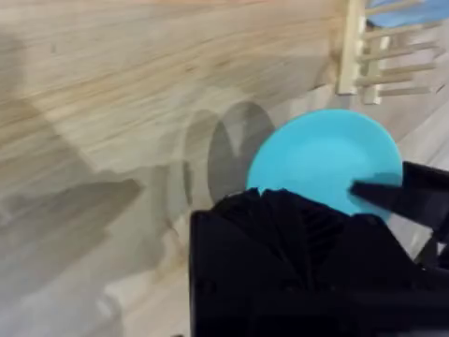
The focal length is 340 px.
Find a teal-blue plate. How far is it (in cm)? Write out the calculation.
Pixel: (331, 149)
Edges: (265, 140), (401, 176)
Size in the image = sqrt((401 - 265)^2 + (176 - 140)^2) = 141 px
Actual size ≈ 10.3 cm
Depth = focal length * actual size / size in the image = 340 * 10.3 / 141 = 24.8 cm
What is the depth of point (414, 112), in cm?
55.0
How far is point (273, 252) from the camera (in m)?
0.15
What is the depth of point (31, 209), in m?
0.20
